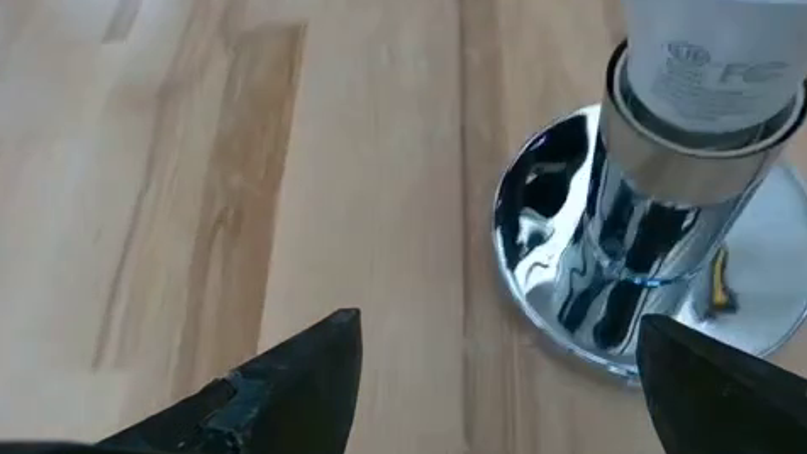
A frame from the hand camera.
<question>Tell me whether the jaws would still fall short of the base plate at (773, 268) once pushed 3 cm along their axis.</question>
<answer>Yes</answer>
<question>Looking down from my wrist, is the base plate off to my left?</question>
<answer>No</answer>
